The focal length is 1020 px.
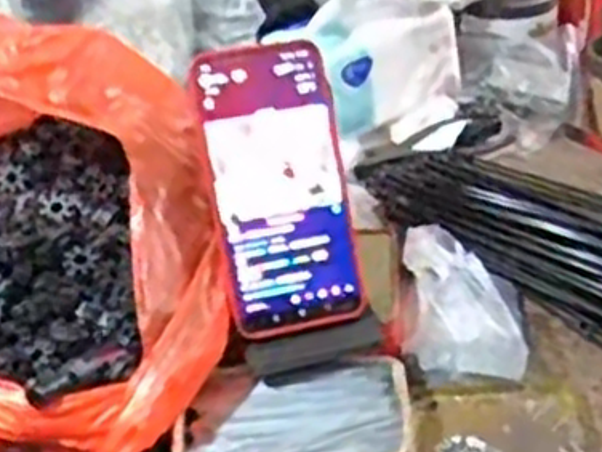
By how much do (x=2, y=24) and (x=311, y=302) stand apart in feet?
0.897

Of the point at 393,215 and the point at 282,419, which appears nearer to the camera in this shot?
the point at 282,419

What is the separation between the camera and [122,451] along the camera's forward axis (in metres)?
0.536

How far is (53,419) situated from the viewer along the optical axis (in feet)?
1.758

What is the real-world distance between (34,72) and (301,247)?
184 millimetres

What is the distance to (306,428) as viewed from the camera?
577 millimetres

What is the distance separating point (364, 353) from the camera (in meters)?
0.606

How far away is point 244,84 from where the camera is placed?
0.590 meters

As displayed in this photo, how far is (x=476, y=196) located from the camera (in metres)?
0.744

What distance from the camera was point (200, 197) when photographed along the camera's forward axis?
23.96 inches

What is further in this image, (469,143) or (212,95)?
(469,143)

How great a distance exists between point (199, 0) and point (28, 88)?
11.23 inches

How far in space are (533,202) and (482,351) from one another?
0.583 feet

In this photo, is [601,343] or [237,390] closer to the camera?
[237,390]

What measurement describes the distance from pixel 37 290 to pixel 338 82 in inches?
12.85

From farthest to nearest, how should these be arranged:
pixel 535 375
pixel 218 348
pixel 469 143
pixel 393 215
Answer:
pixel 469 143 → pixel 393 215 → pixel 535 375 → pixel 218 348

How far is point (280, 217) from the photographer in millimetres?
594

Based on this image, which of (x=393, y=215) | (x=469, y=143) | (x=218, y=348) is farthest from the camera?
(x=469, y=143)

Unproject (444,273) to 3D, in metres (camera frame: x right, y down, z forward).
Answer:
(0.090, 0.030, 0.634)

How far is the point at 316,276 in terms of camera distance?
599 mm

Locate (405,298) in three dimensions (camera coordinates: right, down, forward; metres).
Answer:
(0.066, 0.046, 0.641)

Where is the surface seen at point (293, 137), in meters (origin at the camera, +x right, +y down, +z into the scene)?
(-0.004, -0.052, 0.593)

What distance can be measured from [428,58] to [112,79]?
340 millimetres
